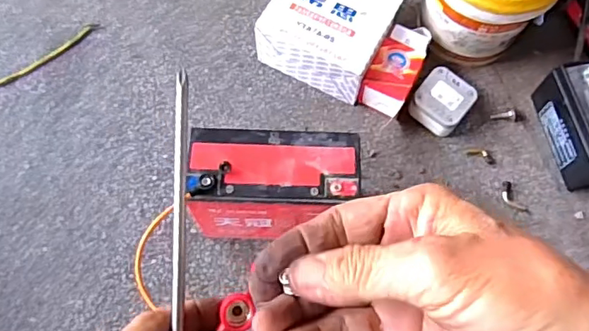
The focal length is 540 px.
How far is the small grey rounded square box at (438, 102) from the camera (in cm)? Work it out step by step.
Edges: (460, 77), (422, 126)
Physical size: about 8.7 cm
Apparent size = sqrt((460 - 422)^2 + (126 - 77)^2) = 62 px
Distance = focal length * physical size / apparent size = 540 * 8.7 / 62 = 75.8 cm
